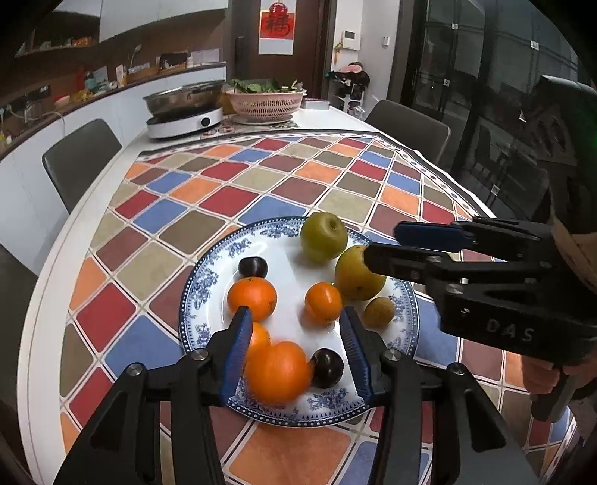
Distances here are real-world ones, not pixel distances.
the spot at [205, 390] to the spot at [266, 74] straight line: 237.5 cm.
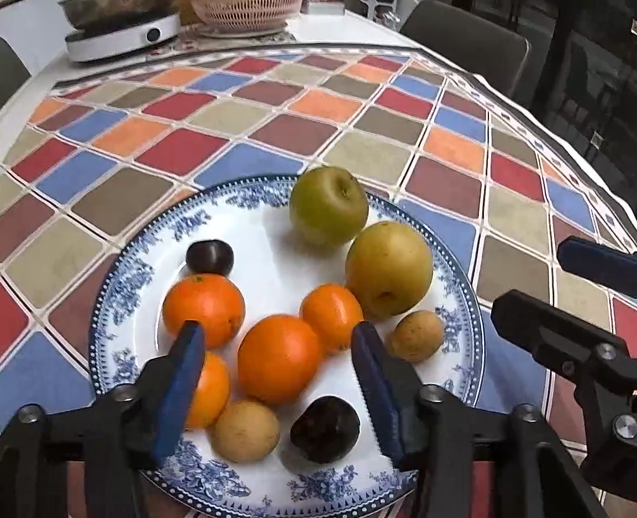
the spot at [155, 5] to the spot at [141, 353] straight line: 61.9 cm.
